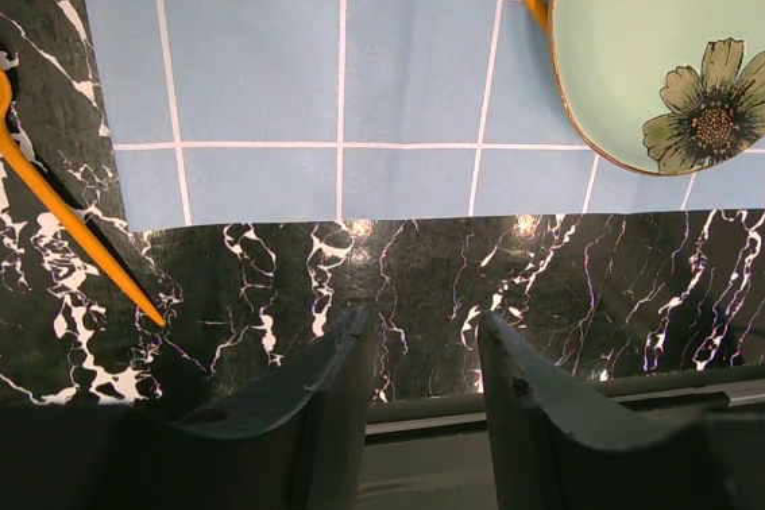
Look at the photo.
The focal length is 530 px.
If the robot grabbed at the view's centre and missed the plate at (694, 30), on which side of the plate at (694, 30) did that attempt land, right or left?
left
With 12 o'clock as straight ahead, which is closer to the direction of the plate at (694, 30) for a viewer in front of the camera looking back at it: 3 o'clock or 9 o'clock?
9 o'clock
